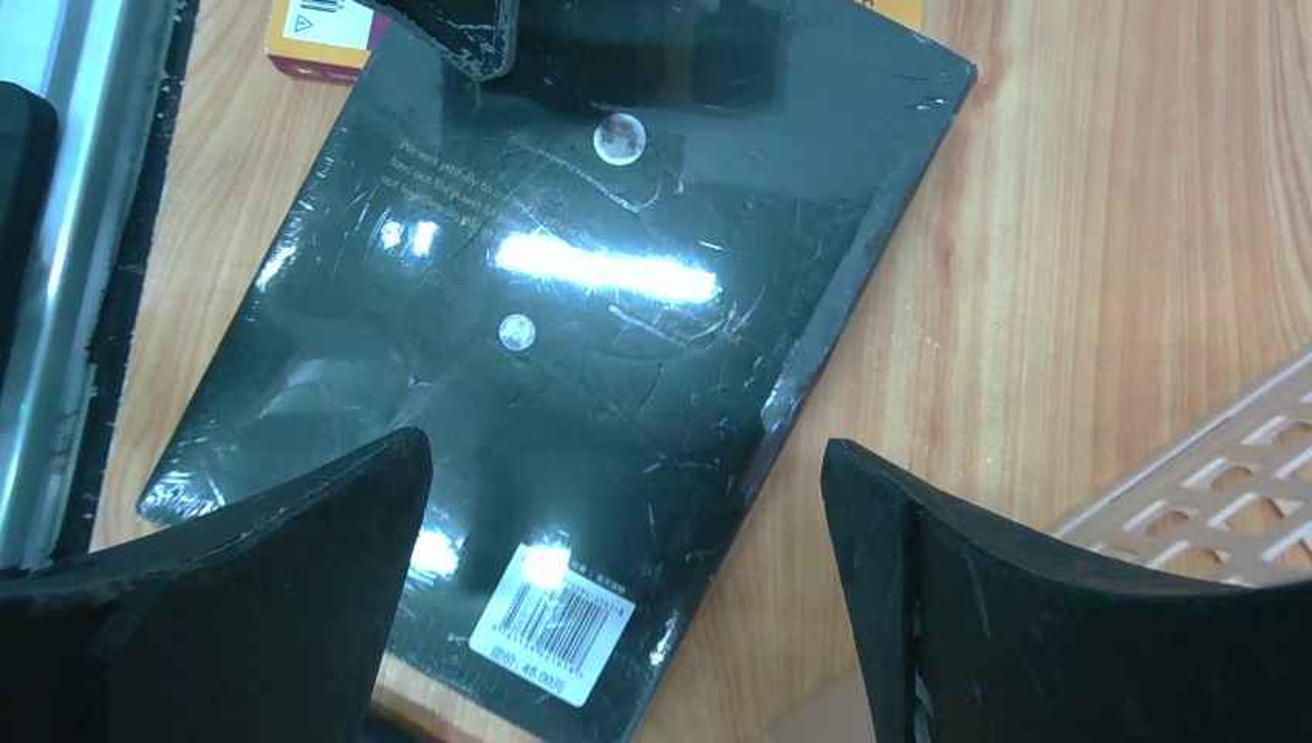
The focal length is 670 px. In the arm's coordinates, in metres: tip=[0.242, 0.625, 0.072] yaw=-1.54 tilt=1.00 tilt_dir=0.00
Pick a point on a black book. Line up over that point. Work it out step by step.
Black book: pixel (576, 251)
Going straight down, the gripper lands at: (623, 448)
Gap right in the picture ≈ -0.012 m
Gap up in the picture ≈ 0.051 m
Picture right, in the arm's axes = (cos(yaw), sin(yaw)) = (cos(-1.54), sin(-1.54)) = (0.031, -1.000)
Picture up, in the arm's axes = (-sin(yaw), cos(yaw)) = (1.000, 0.031)
Move = gap right * picture right + gap up * picture up = -0.012 * (0.031, -1.000) + 0.051 * (1.000, 0.031) = (0.051, 0.014) m
Goal = tip + move = (0.242, 0.625) + (0.051, 0.014) = (0.293, 0.639) m
Length of the move = sqrt(0.051^2 + 0.014^2) = 0.053 m
Lined up already (within 0.02 m)? 0.053 >= 0.02, so no
